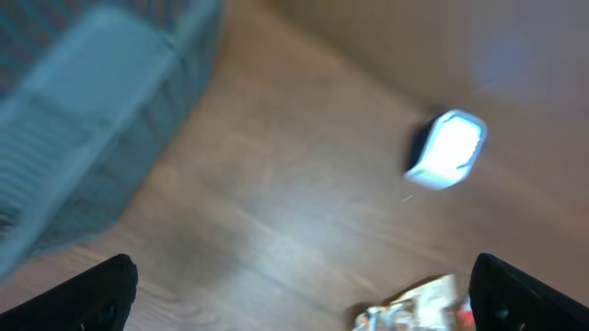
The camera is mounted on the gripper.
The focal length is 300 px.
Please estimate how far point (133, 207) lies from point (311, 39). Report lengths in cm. 46.5 centimeters
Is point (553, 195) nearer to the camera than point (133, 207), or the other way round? Point (133, 207)
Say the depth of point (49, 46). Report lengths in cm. 47.5 centimeters
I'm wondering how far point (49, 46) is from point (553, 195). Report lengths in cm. 103.0 centimeters
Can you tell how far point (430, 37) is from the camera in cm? 50.7 centimeters
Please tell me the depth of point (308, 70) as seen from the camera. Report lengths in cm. 60.5 centimeters
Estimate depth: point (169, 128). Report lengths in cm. 44.3 centimeters
